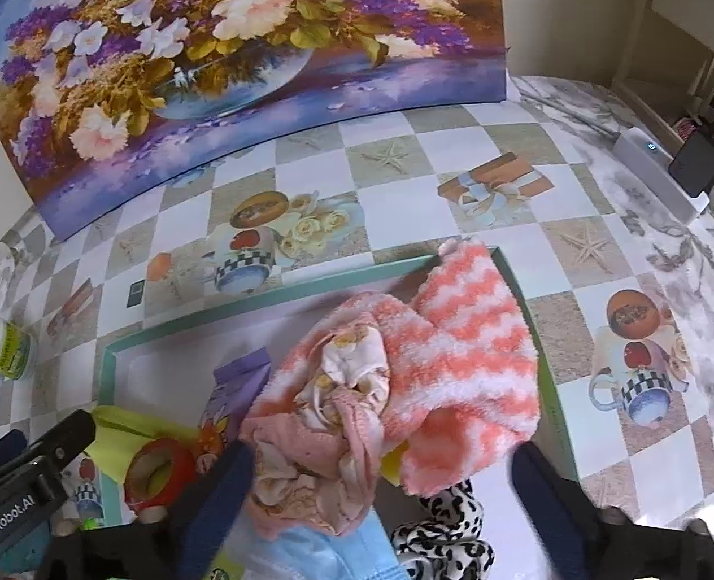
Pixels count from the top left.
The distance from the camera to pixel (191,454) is 6.6 in.
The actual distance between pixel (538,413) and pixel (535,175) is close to 8.8 in.
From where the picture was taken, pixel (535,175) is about 10.5 in away.
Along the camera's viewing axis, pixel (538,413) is 5.0 in out.
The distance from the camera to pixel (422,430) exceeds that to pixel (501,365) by 0.8 in.
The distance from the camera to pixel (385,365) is 5.4 in.
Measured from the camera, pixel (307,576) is 4.7 in away.
